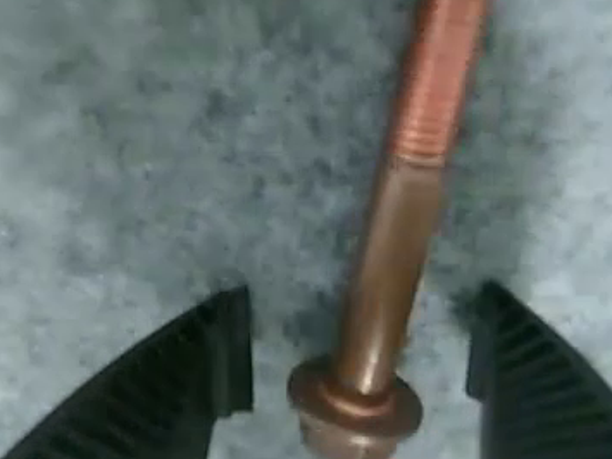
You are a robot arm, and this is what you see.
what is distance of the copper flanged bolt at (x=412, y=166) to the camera Looks like 10.4 centimeters.
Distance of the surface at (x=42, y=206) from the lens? It's about 11.5 centimeters away.
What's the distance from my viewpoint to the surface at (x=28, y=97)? The surface at (x=28, y=97) sits about 10.8 centimeters away.
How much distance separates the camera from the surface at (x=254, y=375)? Maybe 12.9 centimeters.
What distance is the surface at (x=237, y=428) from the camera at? It's about 13.4 centimeters away.
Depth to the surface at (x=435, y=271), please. Its depth is about 12.2 centimeters.
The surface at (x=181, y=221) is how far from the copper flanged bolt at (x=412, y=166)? They're about 3.6 centimeters apart.
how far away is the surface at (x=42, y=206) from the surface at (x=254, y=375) Close to 4.3 centimeters.
